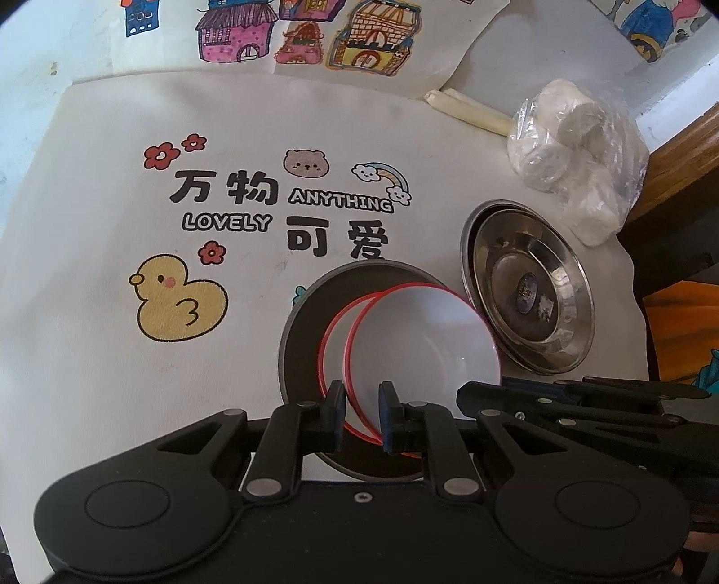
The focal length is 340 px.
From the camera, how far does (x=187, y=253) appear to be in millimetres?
209

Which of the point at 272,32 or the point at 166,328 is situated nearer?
the point at 166,328

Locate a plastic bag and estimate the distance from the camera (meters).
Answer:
[580, 157], 0.310 meters

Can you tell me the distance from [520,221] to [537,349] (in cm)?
12.5

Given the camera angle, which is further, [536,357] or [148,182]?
[536,357]

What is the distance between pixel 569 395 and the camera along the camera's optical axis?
0.153 metres

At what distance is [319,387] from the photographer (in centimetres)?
15.6

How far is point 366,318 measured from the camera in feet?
0.527

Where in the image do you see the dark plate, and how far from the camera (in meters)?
(310, 324), 0.169 meters

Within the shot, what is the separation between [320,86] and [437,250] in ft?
0.710

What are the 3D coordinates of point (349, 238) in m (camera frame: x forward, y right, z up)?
(0.255, -0.010, 0.054)

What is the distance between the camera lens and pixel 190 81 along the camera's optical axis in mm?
247

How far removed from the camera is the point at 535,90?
33.0cm

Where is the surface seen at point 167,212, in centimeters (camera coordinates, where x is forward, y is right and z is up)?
(21.0, -14.3, 7.1)

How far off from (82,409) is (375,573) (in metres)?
0.216

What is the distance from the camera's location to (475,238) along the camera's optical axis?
0.861ft

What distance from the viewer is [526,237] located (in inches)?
11.85

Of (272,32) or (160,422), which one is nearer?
(160,422)

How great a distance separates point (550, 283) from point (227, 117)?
0.353 metres
